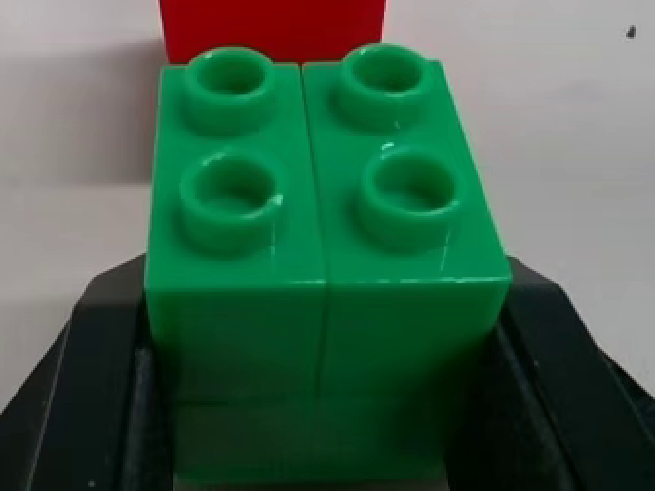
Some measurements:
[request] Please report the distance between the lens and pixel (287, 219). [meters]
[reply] The distance between the lens and pixel (287, 219) is 0.075 m.
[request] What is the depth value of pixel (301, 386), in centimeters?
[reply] Relative to the camera, pixel (301, 386) sits at a depth of 8.0 cm.
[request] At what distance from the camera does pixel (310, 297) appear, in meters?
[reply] The camera sees pixel (310, 297) at a depth of 0.070 m.
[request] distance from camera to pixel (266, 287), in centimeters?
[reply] From the viewpoint of this photo, pixel (266, 287) is 6.9 cm away.
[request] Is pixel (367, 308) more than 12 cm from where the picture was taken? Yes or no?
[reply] No.
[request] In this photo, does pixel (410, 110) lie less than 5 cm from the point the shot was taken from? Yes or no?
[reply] No.
